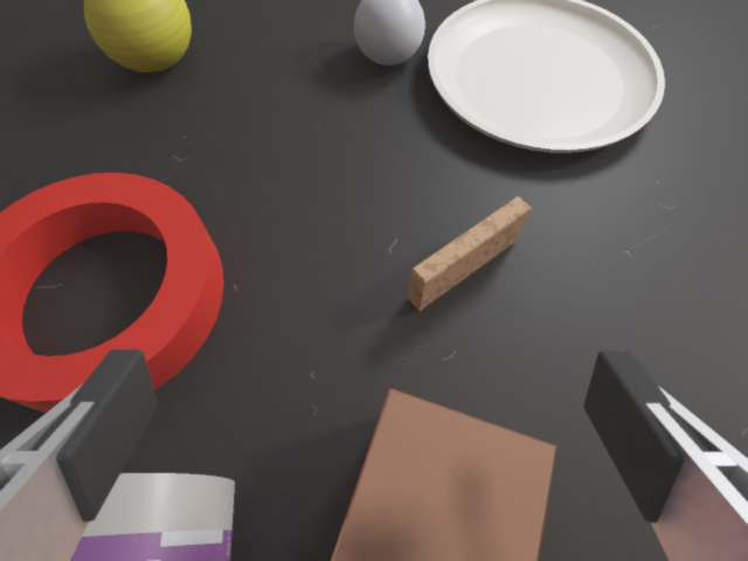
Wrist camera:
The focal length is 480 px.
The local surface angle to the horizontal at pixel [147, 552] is 38°.
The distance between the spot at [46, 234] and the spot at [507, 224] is 21.6 centimeters.
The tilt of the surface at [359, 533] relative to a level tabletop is 0°.
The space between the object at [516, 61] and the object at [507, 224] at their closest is 4.7 centimeters.
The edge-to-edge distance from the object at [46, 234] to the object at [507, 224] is 8.8 centimeters.
